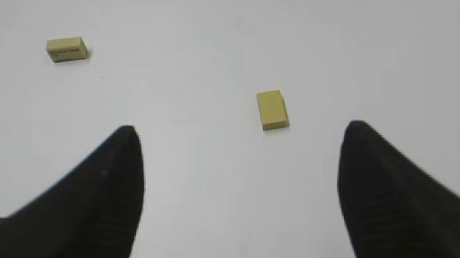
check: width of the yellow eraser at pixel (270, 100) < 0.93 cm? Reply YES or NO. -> NO
